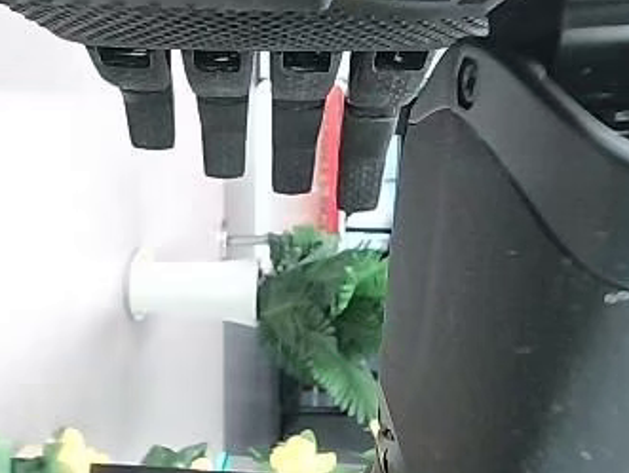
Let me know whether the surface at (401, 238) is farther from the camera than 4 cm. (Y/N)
Y

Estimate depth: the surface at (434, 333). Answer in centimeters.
8.6 cm

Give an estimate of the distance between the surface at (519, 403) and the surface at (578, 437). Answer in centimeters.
0.6 cm

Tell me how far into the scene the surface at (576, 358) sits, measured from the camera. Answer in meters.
0.064 m

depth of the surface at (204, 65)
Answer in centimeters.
11.6 cm

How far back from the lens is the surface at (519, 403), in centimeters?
7.0 cm

